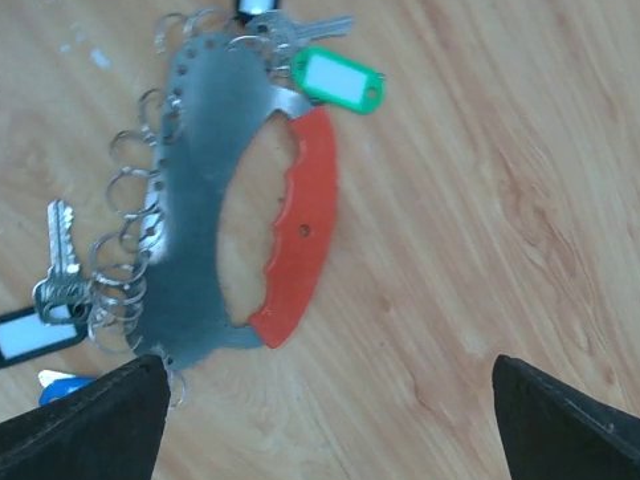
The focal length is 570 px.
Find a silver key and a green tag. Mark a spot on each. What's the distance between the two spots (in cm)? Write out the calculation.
Silver key: pixel (61, 289), depth ≈ 24.1 cm
Green tag: pixel (338, 81), depth ≈ 27.2 cm
Difference across the image ≈ 15.5 cm
Depth difference = 27.2 - 24.1 = 3.1 cm
Straight-line distance = sqrt(difference across the image^2 + depth difference^2) = sqrt(15.5^2 + 3.1^2) = 15.8 cm
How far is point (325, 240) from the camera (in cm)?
28.0
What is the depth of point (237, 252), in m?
0.271
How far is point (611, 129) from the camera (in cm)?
35.0
